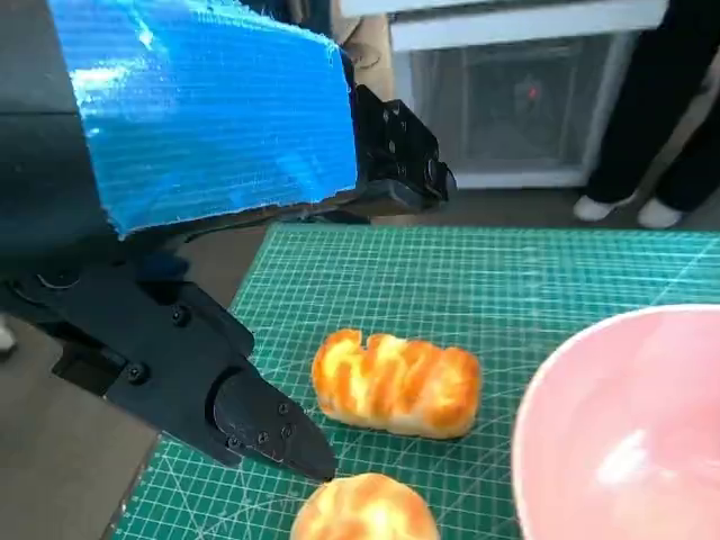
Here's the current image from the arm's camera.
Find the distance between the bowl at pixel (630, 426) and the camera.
26.0 cm
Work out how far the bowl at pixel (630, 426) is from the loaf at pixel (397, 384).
14.0 cm
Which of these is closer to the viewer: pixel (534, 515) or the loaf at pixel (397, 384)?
pixel (534, 515)
